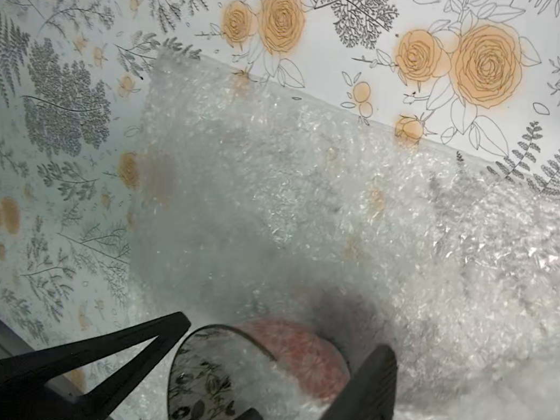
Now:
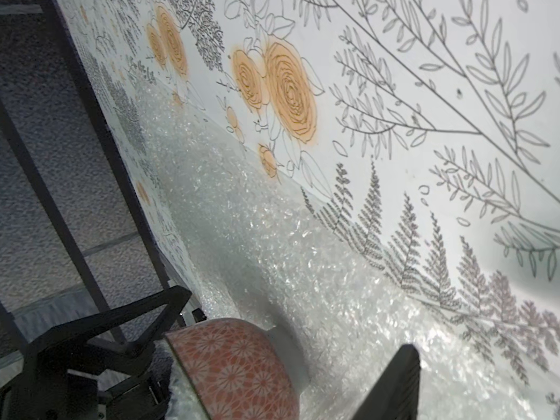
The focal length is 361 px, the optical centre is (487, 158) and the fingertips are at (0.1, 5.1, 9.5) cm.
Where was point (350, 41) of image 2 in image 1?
out of view
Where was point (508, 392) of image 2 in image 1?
out of view
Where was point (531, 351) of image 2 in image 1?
out of view
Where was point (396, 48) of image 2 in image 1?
out of view
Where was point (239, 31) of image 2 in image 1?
[430, 14]
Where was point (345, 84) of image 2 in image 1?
out of view
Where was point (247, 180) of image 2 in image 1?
[358, 156]
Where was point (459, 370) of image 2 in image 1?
out of view
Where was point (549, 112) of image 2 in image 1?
out of view
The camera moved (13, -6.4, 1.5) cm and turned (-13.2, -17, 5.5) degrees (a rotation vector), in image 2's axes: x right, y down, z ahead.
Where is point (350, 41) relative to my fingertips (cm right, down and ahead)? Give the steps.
Match in image 1: out of view, so can't triangulate
Depth by eye ≈ 11.6 cm
Right of the camera ≈ -4.4 cm
Down from the camera ≈ -3.5 cm
From the fingertips = (right, down, depth) - fingertips = (-4.4, -3.5, 11.6) - (0.1, 5.1, 9.5) = (-4.5, -8.6, 2.1) cm
Is that point where the fingertips would close? no
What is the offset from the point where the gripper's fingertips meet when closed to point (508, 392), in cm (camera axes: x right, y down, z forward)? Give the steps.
Match in image 1: out of view, so can't triangulate
Depth by eye ≈ 11.7 cm
Right of the camera ≈ 0.6 cm
Down from the camera ≈ 7.1 cm
From the fingertips = (right, down, depth) - fingertips = (0.6, 7.1, 11.7) - (0.1, 5.1, 9.5) = (0.5, 2.0, 2.2) cm
Is that point where the fingertips would close? no
